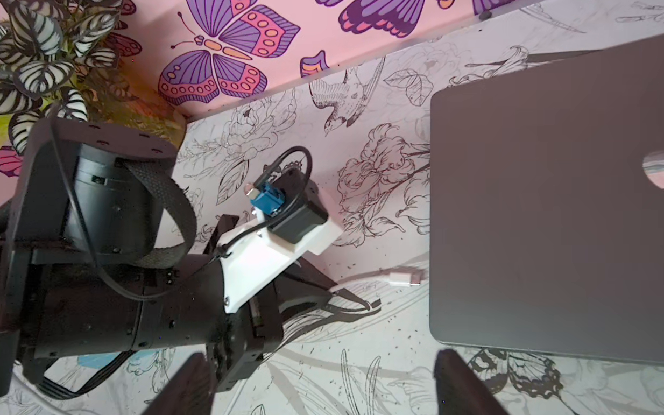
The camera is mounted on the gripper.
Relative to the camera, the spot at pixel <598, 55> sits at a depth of 285 mm.
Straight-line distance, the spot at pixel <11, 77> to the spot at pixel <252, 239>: 347 mm.
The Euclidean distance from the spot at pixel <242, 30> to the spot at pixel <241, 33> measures 5 mm.
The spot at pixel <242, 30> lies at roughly 475 mm from the camera.
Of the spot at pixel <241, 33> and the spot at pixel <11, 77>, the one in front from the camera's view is the spot at pixel <11, 77>.
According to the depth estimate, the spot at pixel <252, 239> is 227 mm from the camera.
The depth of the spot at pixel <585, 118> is 272 mm.
